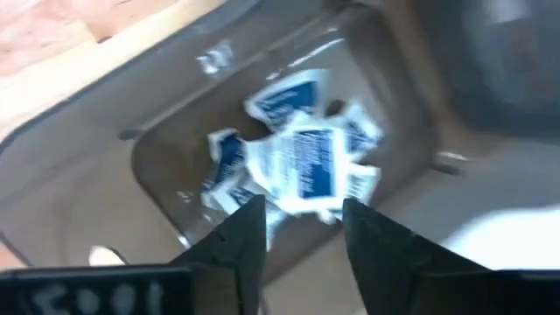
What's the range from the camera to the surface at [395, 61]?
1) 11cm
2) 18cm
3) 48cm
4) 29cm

2) 18cm

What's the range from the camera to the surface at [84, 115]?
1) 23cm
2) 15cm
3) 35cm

2) 15cm

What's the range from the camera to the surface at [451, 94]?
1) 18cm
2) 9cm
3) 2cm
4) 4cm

1) 18cm

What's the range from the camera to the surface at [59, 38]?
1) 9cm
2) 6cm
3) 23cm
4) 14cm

4) 14cm

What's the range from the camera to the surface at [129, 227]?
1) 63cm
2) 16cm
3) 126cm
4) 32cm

2) 16cm

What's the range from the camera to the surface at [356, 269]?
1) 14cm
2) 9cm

2) 9cm

